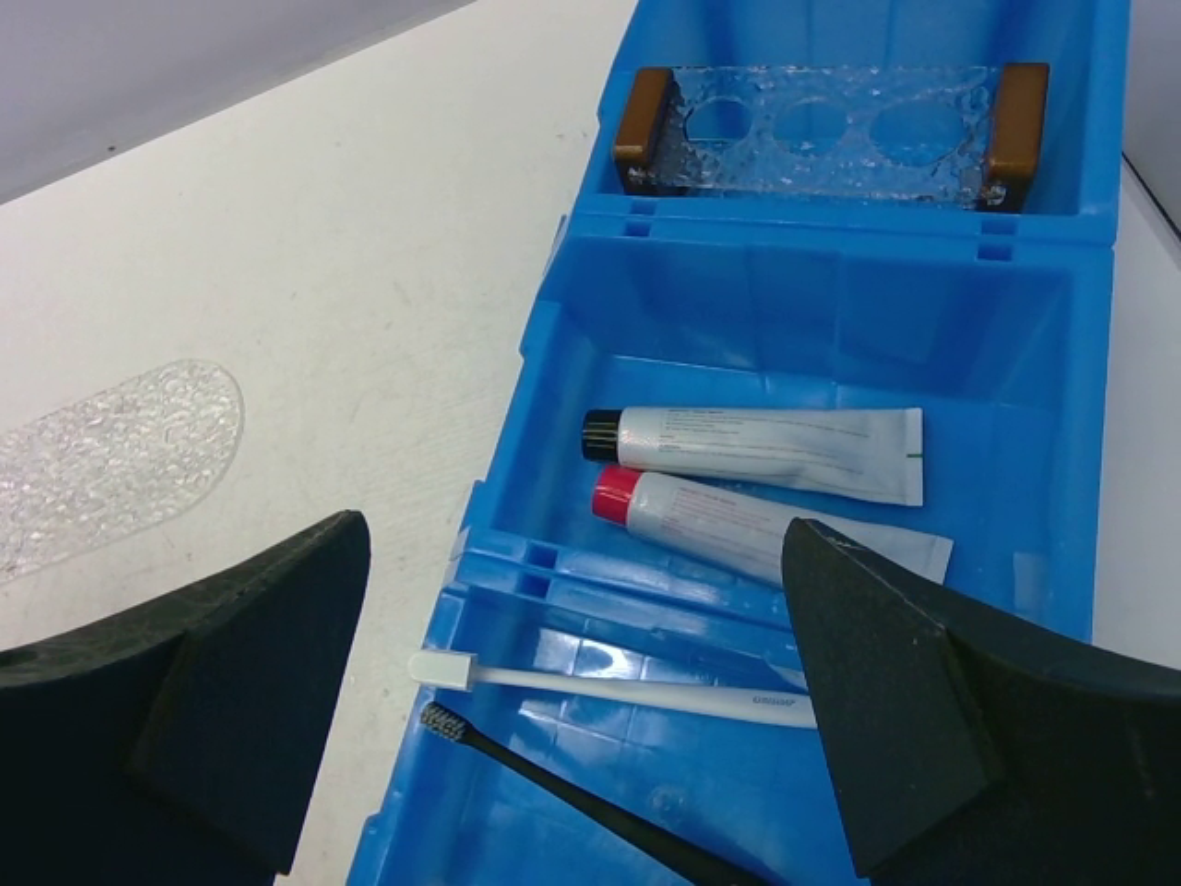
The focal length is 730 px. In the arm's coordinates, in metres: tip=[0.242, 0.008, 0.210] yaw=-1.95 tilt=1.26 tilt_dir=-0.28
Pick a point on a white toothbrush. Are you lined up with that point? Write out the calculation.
White toothbrush: pixel (440, 669)
Where the gripper would land if it went straight down: (667, 610)
Offset right in the image ≈ -0.102 m
Offset up in the image ≈ -0.015 m
Image right, in the arm's axes = (cos(yaw), sin(yaw)) = (cos(-1.95), sin(-1.95)) = (-0.370, -0.929)
Image up, in the arm's axes = (-sin(yaw), cos(yaw)) = (0.929, -0.370)
Move = offset right * image right + offset up * image up = -0.102 * (-0.370, -0.929) + (-0.015) * (0.929, -0.370) = (0.024, 0.100) m
Target = tip + move = (0.242, 0.008) + (0.024, 0.100) = (0.266, 0.108) m
Length of the move = sqrt(0.024^2 + 0.100^2) = 0.103 m
Lined up (within 0.02 m)? 0.103 >= 0.02, so no
